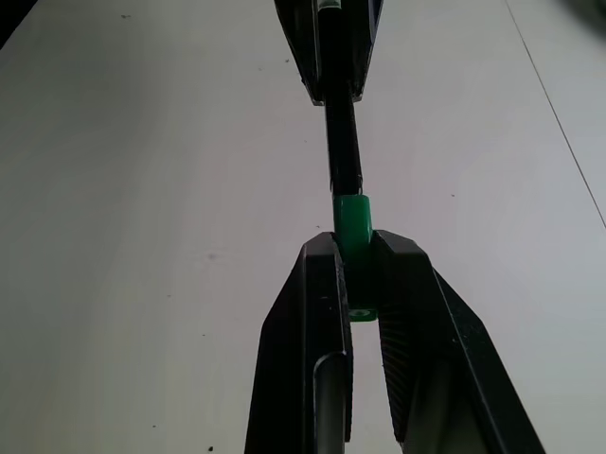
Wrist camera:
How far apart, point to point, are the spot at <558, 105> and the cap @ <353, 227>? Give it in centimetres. About 26.7 centimetres
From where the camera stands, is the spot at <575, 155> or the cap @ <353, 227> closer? The cap @ <353, 227>
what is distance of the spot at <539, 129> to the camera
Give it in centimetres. About 26.3 centimetres
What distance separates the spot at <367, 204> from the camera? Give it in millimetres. About 95 millimetres
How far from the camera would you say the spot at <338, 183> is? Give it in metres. About 0.098 metres
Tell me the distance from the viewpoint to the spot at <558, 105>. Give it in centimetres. About 27.1 centimetres
